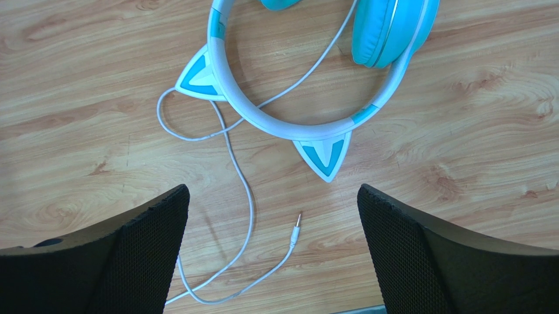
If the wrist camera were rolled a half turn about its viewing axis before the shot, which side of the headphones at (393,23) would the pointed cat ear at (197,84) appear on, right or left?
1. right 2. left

1

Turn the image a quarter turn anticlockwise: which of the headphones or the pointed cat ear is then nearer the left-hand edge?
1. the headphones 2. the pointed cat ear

1

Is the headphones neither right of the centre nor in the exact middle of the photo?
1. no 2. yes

1

